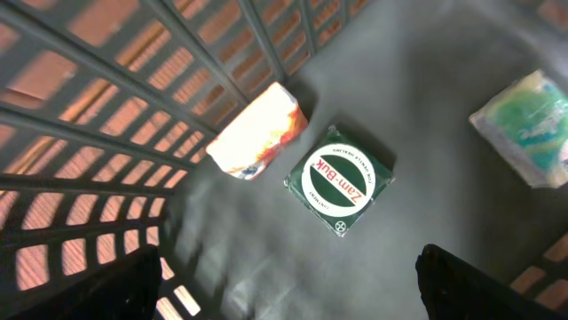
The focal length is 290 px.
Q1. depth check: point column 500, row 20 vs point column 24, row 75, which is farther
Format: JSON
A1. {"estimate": "point column 500, row 20"}

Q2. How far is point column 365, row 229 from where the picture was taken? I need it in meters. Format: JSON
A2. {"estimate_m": 0.239}

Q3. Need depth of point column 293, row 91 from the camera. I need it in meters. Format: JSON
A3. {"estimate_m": 0.256}

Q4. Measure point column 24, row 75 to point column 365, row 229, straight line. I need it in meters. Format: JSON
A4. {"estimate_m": 0.228}

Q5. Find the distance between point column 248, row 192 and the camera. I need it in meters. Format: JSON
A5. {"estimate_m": 0.257}

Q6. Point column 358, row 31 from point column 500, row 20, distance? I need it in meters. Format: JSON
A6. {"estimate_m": 0.115}

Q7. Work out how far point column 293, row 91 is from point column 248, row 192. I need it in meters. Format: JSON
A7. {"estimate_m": 0.098}

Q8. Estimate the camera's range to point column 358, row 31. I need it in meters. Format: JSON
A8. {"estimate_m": 0.254}

